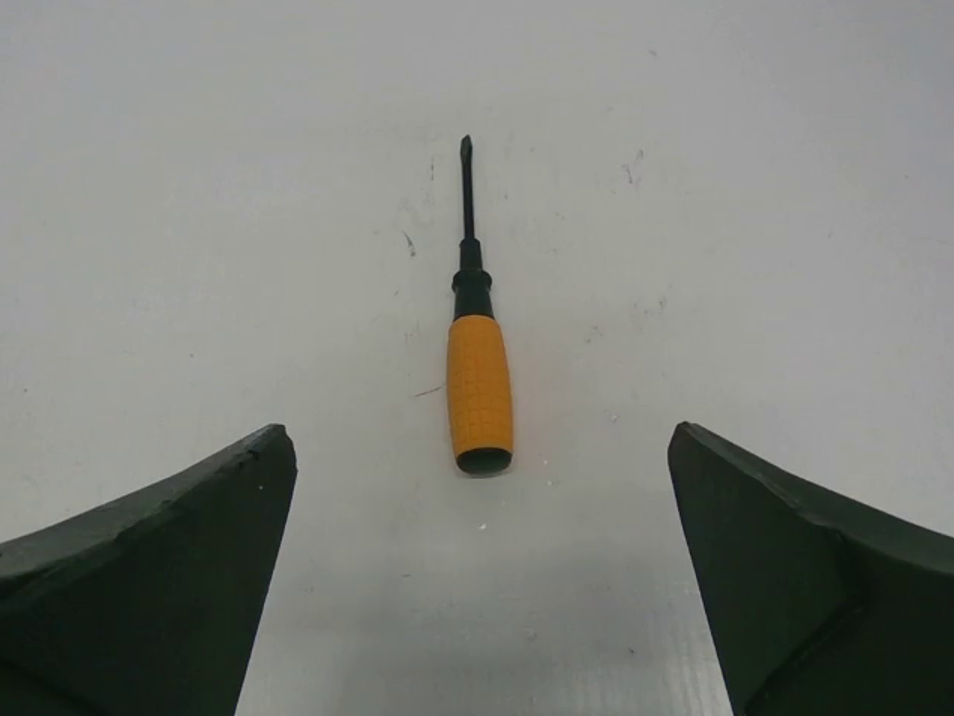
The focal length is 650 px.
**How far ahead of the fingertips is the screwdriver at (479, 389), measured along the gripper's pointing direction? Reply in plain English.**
The along-axis distance from the fingertips to the screwdriver at (479, 389) works out to 2.0 inches.

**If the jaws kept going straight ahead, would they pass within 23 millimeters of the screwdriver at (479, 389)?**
no

